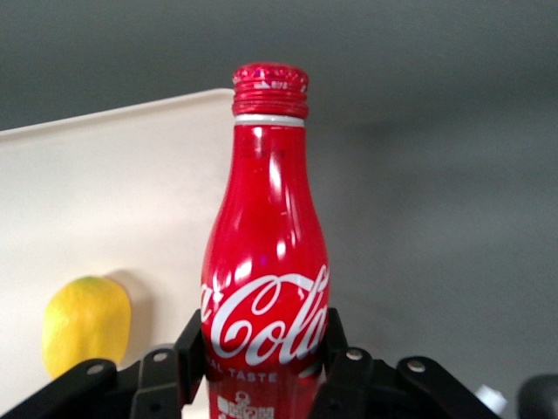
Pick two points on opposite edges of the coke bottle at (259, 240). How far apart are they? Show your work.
Physical size ~ 4.1 cm
Endpoints: (208, 240), (323, 240)
Apparent size = 323 - 208 = 115 px
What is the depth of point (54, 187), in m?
0.255
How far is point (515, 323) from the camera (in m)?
0.253
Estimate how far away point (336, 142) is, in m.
0.247
